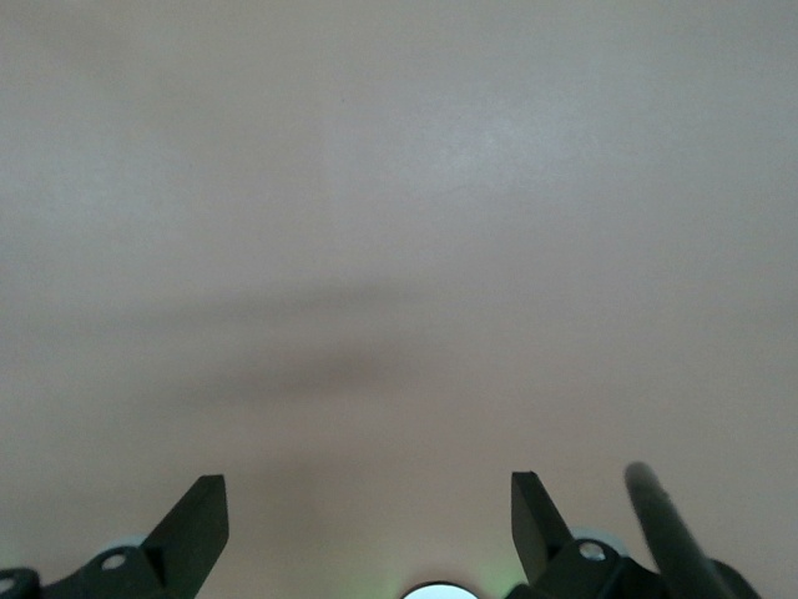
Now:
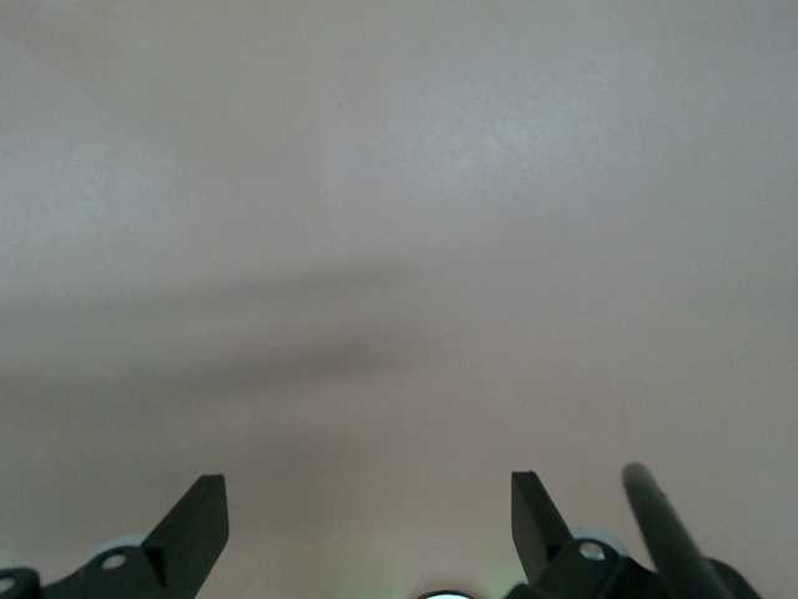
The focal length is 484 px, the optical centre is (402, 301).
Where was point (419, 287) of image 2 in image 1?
[417, 278]
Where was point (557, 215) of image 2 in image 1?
[551, 209]
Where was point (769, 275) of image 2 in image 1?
[756, 270]
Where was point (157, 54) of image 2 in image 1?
[168, 49]
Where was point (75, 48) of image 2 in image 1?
[89, 42]
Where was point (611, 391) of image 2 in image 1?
[603, 382]
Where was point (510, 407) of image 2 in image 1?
[504, 397]
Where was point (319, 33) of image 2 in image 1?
[324, 31]
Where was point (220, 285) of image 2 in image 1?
[222, 273]
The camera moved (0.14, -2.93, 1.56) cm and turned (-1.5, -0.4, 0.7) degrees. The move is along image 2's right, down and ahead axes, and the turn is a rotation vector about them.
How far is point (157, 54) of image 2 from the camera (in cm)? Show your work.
Match in image 1: (168, 49)
Lens distortion: small
With the camera's turn undone = (168, 49) rotated by (1.5, 0.4, -0.7) degrees = (166, 36)
Disparity in y = 36 − 54 = -18 px
Pixels from centre = 36 − 301 = -265 px
Depth = (focal length × move down − pixels from centre × move ahead) ÷ disparity = (484 × (-2.93) − (-265) × 1.56) ÷ (-18) = (-1418.12 − (-413.4)) ÷ (-18) = -1004.72 ÷ (-18) = 55.8 cm
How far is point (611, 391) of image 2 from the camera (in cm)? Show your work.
Match in image 1: (603, 382)
Lens distortion: small
With the camera's turn undone = (603, 382) rotated by (1.5, 0.4, -0.7) degrees = (607, 367)
Disparity in y = 367 − 391 = -24 px
Pixels from centre = 367 − 301 = 66 px
Depth = (focal length × move down − pixels from centre × move ahead) ÷ disparity = (484 × (-2.93) − 66 × 1.56) ÷ (-24) = (-1418.12 − 102.96) ÷ (-24) = -1521.08 ÷ (-24) = 63.4 cm
